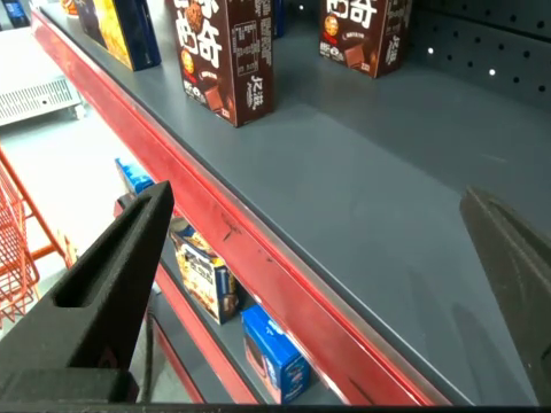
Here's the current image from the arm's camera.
Between the grey shelf board located at (388, 172) and point (191, 143), how far is it? Point (191, 143) and the grey shelf board located at (388, 172) are 16.7cm apart.
Between point (126, 278) and point (257, 41), how far is it? A string stretched from point (257, 41) to point (126, 278) would measure 27.6cm.
Work out how far the grey shelf board located at (388, 172) is from the camera's viewpoint. From the viewpoint of this photo, the grey shelf board located at (388, 172) is 29.3cm away.
